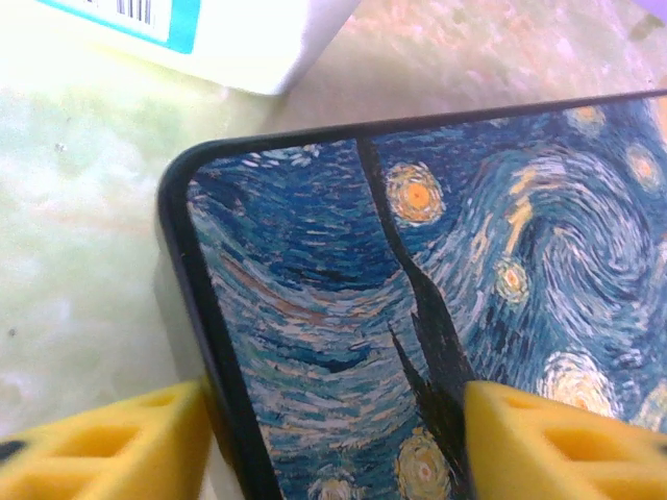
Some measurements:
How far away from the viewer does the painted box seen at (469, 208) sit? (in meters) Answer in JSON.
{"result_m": 0.125}

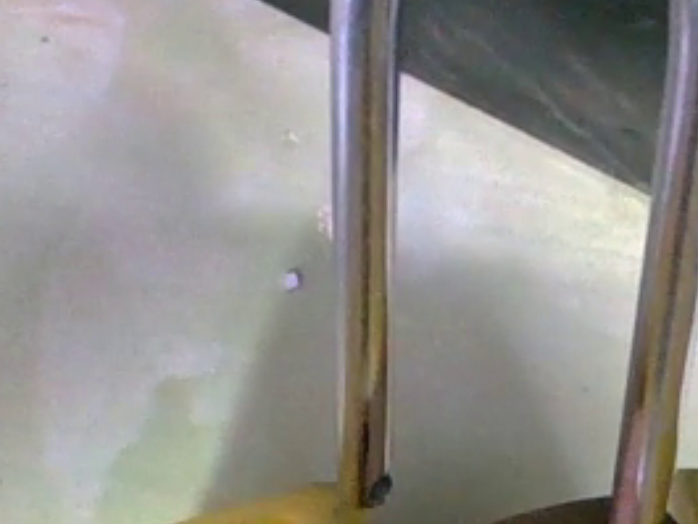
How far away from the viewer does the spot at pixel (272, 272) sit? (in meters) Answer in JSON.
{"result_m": 0.102}

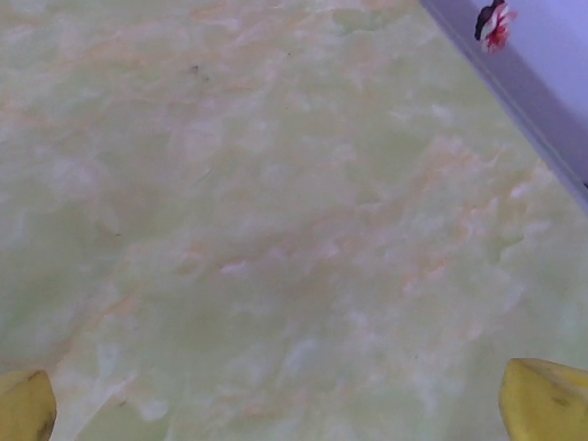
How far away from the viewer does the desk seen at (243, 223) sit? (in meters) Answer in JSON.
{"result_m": 0.247}

